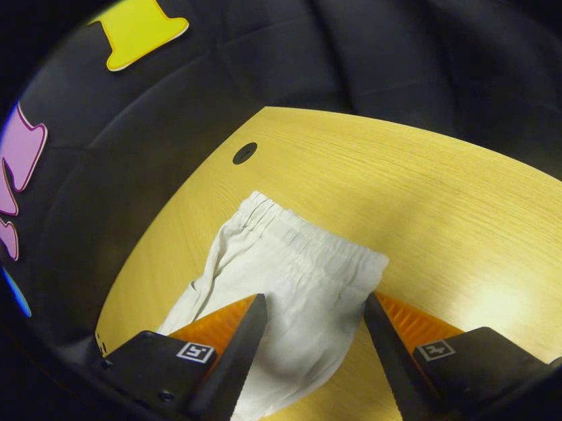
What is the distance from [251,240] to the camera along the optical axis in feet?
0.637

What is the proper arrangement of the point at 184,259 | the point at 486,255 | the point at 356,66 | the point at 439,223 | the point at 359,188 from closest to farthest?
the point at 486,255, the point at 439,223, the point at 359,188, the point at 184,259, the point at 356,66

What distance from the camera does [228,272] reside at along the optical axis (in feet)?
0.616

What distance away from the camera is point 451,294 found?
0.085 m

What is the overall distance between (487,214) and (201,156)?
47.5 cm

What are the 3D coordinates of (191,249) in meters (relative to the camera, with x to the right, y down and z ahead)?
(-0.118, 0.058, 0.262)

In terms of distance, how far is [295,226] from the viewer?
0.577 ft

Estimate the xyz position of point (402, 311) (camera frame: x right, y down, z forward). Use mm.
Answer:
(59, 59, 86)

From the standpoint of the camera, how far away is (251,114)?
0.437 meters

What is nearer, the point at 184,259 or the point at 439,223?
the point at 439,223

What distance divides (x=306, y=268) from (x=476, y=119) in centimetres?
48.1

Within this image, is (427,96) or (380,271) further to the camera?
(427,96)

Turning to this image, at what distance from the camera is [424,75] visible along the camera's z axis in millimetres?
285

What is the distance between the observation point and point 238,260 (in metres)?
0.190

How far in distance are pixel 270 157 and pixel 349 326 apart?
23.5 cm

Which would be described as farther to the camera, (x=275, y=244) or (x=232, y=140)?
(x=232, y=140)

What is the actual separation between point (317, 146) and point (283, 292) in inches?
7.03

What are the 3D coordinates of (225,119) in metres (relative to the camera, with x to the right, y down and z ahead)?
(-0.123, -0.216, 0.411)

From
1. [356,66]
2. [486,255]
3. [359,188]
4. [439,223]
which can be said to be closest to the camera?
[486,255]

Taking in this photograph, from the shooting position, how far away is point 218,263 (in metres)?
0.199

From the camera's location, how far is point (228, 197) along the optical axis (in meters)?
0.281

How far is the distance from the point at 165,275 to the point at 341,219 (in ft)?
0.860

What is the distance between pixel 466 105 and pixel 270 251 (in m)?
0.484
